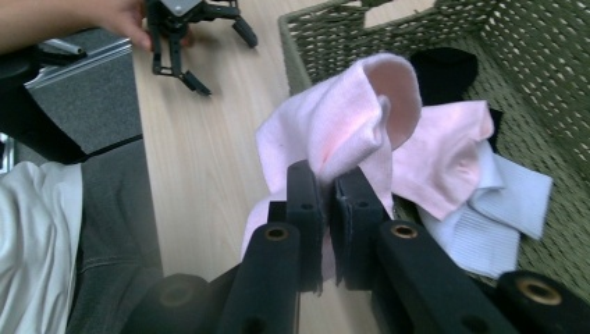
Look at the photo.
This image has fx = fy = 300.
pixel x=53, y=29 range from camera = 0.400 metres.
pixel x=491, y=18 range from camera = 0.357 metres.
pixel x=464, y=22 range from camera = 0.358 metres.
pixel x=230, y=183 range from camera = 0.351 metres.
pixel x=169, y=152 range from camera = 0.374 metres.
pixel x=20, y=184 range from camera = 0.409 metres.
